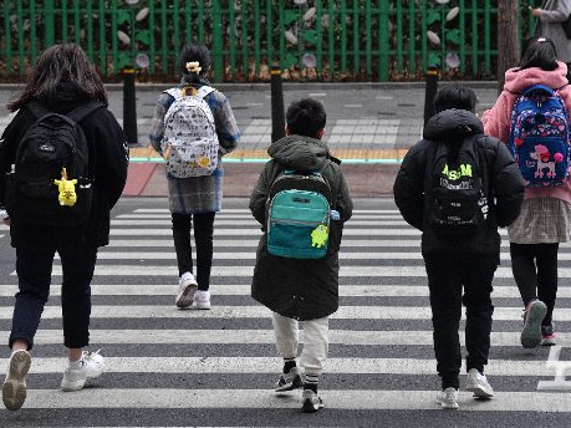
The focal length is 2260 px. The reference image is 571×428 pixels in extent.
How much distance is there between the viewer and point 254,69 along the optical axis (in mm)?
38688

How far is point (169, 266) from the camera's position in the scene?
17.3 meters

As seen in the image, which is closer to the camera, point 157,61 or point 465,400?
point 465,400

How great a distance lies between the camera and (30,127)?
10134mm

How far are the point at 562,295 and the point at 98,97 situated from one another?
532 centimetres

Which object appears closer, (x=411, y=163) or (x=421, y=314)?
(x=411, y=163)

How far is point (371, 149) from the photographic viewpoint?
28.7m

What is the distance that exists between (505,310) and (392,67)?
23941 millimetres

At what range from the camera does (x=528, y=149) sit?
474 inches

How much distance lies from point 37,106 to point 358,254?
313 inches

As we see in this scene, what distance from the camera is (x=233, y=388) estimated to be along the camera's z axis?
1117cm

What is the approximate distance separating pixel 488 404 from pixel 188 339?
115 inches

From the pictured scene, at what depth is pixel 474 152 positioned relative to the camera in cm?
1017

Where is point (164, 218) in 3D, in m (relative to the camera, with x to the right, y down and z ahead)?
(-1.18, 0.04, 21.99)

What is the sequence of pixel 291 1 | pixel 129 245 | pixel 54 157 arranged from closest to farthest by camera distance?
1. pixel 54 157
2. pixel 129 245
3. pixel 291 1

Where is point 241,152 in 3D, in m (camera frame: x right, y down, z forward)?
(-0.55, -0.78, 28.52)

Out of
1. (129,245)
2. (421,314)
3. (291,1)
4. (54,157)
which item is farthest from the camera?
(291,1)

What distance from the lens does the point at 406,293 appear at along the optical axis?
15309 mm

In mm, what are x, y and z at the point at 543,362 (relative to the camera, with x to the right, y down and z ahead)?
(1368, 790, 11990)

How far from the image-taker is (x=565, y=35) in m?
28.7

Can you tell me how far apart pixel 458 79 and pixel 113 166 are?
89.7 ft

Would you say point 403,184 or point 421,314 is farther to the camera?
point 421,314

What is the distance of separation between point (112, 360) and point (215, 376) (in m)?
0.89
